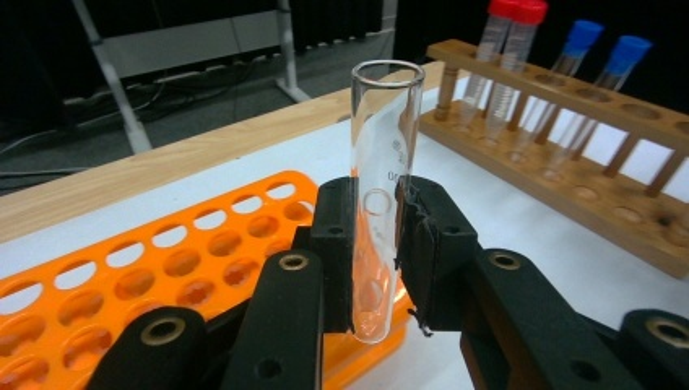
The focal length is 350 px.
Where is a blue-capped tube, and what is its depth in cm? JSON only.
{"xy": [632, 46], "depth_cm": 21.3}
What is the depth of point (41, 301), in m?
0.159
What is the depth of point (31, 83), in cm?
120.6
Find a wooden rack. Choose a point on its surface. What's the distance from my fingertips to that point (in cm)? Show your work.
Where the fingertips would meet: pixel (374, 219), depth ≈ 11.4 cm
Wooden rack: pixel (623, 207), depth ≈ 25.9 cm
Ahead = object depth − fingertip depth = 25.9 − 11.4 = 14.5 cm
Right of the fingertips ≈ 19.7 cm
Down from the fingertips ≈ 0.1 cm
Total distance = √(ahead² + right² + down²) = √(14.5² + 19.7² + 0.1²) = 24.5 cm
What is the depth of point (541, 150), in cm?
31.4
